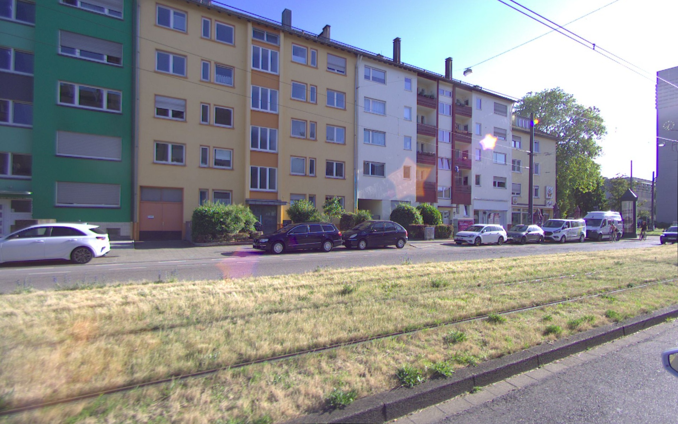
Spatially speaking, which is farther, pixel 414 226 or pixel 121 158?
pixel 414 226

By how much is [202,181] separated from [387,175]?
16.1 m

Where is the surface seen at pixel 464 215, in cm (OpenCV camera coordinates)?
(1335, 8, 3769)

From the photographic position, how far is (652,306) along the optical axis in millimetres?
5420

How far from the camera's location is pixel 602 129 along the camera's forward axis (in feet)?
185

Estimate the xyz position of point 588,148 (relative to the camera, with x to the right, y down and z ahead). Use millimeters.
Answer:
(35707, -9187, 50289)

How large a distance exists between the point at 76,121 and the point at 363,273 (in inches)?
836

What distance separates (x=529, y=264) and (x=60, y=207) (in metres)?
23.8

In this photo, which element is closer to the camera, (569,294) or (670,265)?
(569,294)

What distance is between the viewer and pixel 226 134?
81.3 ft

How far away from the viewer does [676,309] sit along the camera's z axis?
572cm

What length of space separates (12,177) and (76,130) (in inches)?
159

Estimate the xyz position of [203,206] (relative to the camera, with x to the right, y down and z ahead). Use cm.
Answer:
(-781, -42, 1961)

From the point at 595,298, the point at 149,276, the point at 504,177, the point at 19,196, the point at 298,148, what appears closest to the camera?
the point at 595,298

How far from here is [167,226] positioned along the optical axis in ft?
75.3

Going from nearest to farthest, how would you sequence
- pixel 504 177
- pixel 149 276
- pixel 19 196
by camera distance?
1. pixel 149 276
2. pixel 19 196
3. pixel 504 177

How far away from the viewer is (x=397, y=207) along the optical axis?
97.8ft

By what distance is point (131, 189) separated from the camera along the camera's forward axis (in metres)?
21.7

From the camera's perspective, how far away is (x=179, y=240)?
20641 mm

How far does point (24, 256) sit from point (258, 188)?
48.1 ft

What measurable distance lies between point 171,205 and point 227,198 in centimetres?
370

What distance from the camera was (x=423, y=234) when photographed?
27535mm

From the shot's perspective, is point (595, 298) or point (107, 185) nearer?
point (595, 298)
